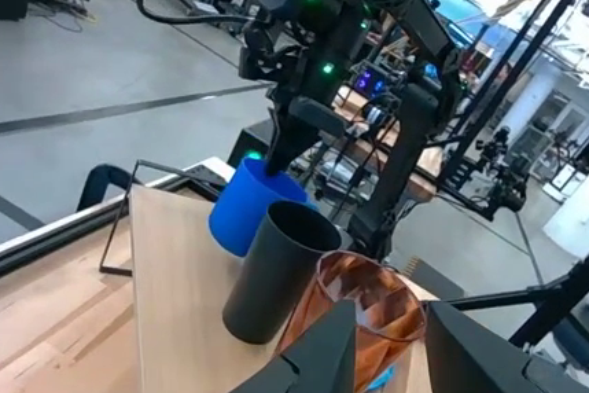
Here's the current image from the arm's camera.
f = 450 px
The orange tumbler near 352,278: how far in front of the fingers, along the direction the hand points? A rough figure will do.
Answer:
Looks like 23 centimetres.
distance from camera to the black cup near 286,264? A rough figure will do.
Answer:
Estimated at 38 centimetres.
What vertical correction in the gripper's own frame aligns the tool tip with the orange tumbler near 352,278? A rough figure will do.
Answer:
Move 9 centimetres down.
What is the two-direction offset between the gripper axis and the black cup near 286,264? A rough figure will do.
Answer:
Go 7 centimetres left and 9 centimetres down.
